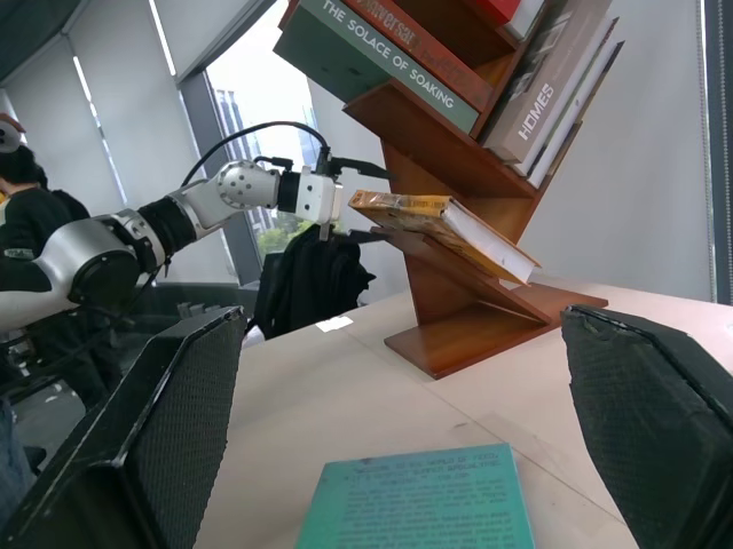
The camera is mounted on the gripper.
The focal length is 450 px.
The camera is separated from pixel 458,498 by 302 millimeters.
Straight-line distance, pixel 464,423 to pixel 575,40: 429 millimeters.
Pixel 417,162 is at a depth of 613 millimeters.
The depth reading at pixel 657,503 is 68 millimeters.
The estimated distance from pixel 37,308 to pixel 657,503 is 452 millimeters.
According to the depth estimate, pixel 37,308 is 380 millimeters from the camera.
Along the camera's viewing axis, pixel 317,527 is 309 millimeters out.
